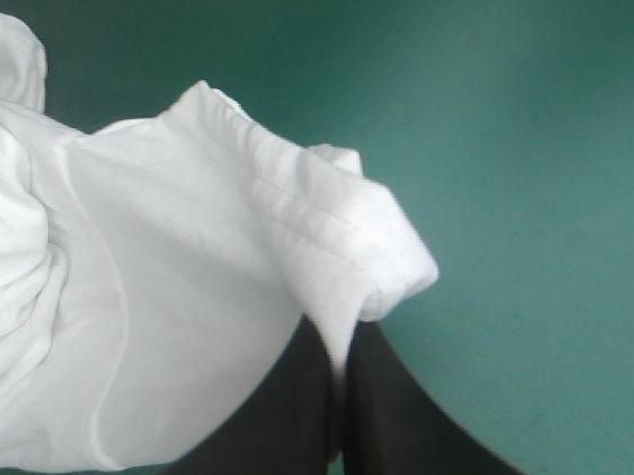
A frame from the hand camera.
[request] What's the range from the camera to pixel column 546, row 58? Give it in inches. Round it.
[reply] 12 in, roughly.
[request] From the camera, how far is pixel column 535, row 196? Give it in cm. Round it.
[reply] 29 cm from the camera.
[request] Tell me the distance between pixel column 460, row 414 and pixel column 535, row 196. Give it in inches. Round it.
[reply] Estimated: 5 in.
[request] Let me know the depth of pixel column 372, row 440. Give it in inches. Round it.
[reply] 3 in, roughly.
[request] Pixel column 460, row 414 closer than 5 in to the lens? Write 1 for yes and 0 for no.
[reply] 0
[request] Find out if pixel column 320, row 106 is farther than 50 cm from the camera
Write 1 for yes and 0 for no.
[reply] 0
